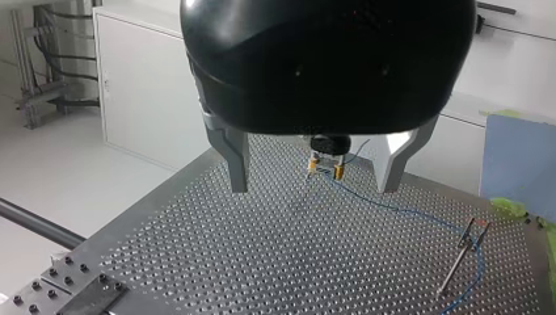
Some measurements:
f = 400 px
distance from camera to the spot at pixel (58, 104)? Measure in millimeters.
2315
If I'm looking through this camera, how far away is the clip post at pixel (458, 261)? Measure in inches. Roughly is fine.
27
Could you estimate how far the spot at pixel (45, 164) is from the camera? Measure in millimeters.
1953
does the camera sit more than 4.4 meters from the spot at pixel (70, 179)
No
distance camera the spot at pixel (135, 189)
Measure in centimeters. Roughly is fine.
191
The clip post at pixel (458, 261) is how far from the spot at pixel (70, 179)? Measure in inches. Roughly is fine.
70
